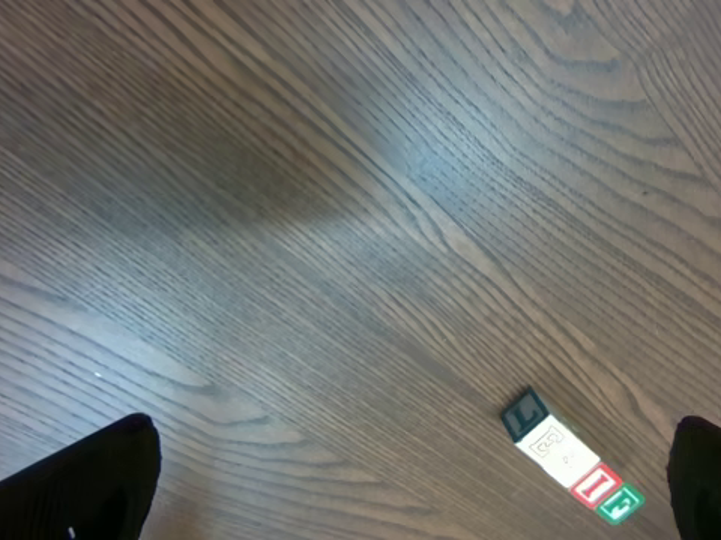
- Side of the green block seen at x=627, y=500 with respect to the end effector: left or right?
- From what I can see, right.
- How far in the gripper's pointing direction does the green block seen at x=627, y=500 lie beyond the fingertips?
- Looks like 16.3 cm.
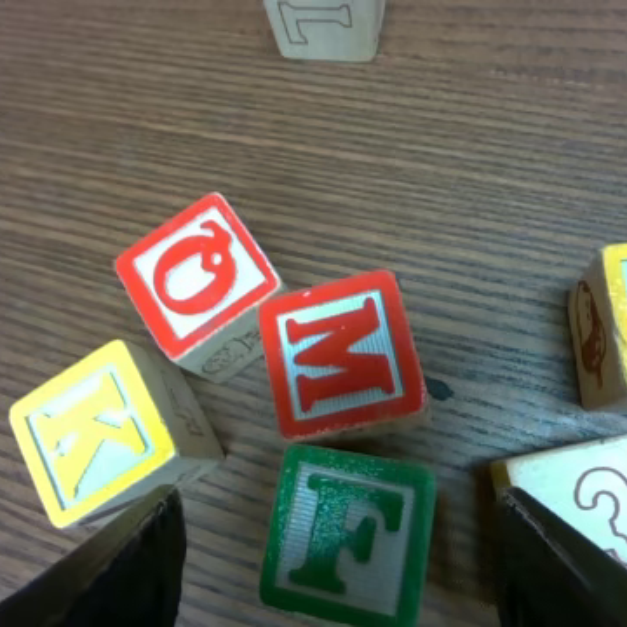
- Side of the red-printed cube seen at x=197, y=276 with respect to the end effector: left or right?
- From what I can see, left.
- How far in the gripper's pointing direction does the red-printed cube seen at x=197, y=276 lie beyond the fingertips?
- Looks like 4.4 cm.
